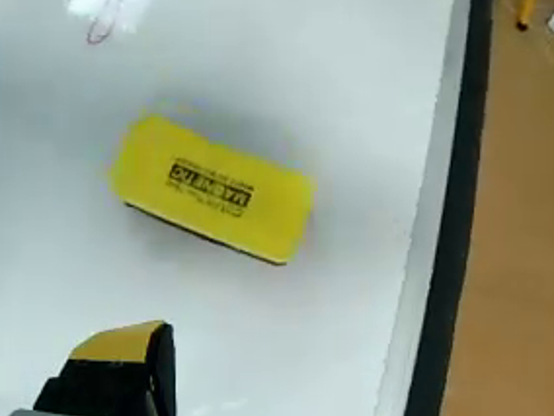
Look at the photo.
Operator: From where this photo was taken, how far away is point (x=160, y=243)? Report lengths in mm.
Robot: In this image, the depth of point (x=160, y=243) is roughly 233 mm.
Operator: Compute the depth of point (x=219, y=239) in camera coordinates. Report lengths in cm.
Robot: The estimated depth of point (x=219, y=239) from the camera is 21 cm.
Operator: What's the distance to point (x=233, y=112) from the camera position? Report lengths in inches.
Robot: Point (x=233, y=112) appears at a camera distance of 10 in.
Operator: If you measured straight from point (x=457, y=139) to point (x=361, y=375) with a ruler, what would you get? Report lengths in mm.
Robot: The real-world distance between point (x=457, y=139) and point (x=361, y=375) is approximately 183 mm.
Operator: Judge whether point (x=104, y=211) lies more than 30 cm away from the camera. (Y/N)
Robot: N
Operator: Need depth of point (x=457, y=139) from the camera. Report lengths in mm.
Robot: Along the camera's viewing axis, point (x=457, y=139) is 281 mm out.
